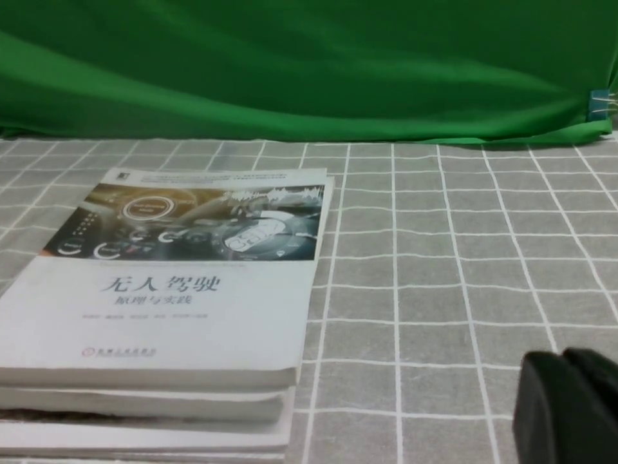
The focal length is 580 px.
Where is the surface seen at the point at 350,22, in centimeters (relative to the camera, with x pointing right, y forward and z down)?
(4.3, 60.9, -21.7)

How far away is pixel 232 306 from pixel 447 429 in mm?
149

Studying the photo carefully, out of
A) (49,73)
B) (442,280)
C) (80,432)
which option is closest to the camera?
(80,432)

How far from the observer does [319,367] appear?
34.2cm

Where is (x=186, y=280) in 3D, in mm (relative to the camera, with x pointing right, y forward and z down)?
(-81, 392, 32)

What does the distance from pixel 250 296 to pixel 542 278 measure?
20.1cm

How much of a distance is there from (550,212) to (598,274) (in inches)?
3.54

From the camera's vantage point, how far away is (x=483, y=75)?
24.10 inches

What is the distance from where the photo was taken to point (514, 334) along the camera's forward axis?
35.2 cm

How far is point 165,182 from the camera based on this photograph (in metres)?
0.51

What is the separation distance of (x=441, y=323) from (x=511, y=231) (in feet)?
0.43

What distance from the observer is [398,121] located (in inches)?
25.54

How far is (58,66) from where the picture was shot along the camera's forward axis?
26.89 inches

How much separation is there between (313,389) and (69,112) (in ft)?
1.69

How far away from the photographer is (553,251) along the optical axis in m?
0.43

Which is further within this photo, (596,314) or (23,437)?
(596,314)

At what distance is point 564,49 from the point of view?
58.9 cm

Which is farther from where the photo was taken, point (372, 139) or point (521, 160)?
point (372, 139)

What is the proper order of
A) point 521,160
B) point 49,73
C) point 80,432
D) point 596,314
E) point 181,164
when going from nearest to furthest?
point 80,432 → point 596,314 → point 521,160 → point 181,164 → point 49,73

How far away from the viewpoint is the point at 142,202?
48.5 centimetres

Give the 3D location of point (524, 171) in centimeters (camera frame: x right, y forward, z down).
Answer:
(20.4, 54.4, -5.8)

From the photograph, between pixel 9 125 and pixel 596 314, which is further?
pixel 9 125

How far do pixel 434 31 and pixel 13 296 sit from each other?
45.6 centimetres
